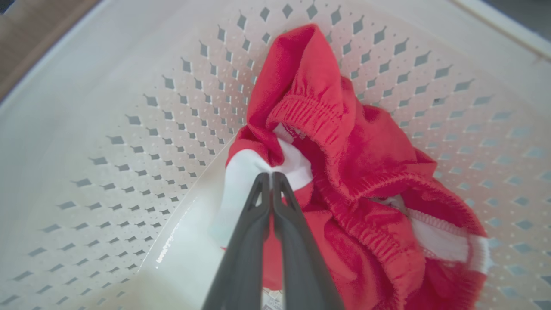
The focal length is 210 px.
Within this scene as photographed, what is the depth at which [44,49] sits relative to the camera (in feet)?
0.206

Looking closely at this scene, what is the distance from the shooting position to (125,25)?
0.251ft

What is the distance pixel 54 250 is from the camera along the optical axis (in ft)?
0.352

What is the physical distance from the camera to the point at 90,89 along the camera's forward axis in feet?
0.265

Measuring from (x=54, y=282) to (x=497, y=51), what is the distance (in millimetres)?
243

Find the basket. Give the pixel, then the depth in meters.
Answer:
[129, 128], 0.108 meters

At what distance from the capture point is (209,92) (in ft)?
0.440

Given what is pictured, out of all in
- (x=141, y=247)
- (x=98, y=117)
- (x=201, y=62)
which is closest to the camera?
(x=98, y=117)

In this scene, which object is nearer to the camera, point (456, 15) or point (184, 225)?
point (456, 15)

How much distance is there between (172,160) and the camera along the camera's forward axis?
6.01 inches

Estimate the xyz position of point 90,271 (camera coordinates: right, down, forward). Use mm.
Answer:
(-127, 84, 140)

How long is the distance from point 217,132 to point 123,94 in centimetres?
8.3

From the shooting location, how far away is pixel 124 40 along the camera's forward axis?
0.261ft

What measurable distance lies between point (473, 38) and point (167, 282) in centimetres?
24.6

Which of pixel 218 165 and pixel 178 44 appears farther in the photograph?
pixel 218 165

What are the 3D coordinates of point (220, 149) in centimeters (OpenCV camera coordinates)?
(-4.9, 0.0, 19.3)

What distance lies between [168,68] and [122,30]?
1.03 inches

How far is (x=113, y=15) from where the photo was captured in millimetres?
72

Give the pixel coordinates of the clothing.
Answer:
[345, 142]
